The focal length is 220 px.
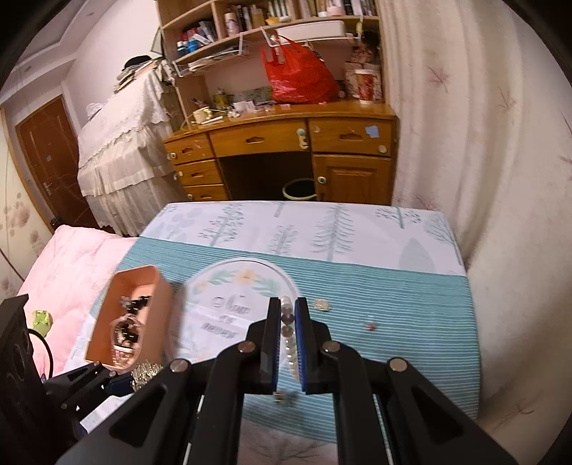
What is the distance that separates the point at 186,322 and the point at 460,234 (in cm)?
49.5

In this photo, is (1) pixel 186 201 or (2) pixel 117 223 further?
(2) pixel 117 223

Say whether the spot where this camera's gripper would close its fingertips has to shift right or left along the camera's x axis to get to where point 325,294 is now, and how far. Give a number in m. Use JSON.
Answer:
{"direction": "right", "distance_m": 0.048}

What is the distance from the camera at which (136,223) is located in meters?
1.467

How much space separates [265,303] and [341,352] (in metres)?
0.213

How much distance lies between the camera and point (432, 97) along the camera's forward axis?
0.319 m

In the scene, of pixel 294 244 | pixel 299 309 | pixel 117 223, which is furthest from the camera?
pixel 117 223

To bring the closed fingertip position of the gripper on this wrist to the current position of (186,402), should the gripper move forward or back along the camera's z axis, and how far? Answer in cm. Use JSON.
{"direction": "back", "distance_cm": 7.5}

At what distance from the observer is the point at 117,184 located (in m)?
1.219

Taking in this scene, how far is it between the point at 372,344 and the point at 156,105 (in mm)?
1524

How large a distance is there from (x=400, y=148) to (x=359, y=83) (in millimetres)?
418

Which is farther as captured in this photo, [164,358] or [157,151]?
[157,151]

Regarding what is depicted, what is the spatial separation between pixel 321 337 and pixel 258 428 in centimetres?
17.5

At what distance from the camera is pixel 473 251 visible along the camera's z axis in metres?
0.288

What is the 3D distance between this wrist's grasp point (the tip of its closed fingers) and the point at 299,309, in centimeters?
2.3

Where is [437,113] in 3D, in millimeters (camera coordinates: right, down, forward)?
(335, -294, 333)

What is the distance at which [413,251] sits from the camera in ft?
0.963

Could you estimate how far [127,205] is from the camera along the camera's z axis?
1345 mm

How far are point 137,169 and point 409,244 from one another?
1.461 meters

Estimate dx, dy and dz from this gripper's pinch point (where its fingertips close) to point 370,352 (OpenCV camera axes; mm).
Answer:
(92, 81, 81)

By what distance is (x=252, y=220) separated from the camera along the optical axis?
1.340ft

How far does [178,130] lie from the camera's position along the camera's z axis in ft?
3.667

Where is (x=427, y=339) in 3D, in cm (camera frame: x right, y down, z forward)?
(16.5, 10.9, 20.1)

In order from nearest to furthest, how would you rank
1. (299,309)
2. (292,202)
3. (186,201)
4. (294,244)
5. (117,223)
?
(299,309) < (294,244) < (292,202) < (186,201) < (117,223)

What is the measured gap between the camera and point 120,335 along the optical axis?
0.236 m

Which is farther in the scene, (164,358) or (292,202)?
(292,202)

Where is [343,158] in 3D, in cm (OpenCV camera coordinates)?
(23.3, -36.4, 83.5)
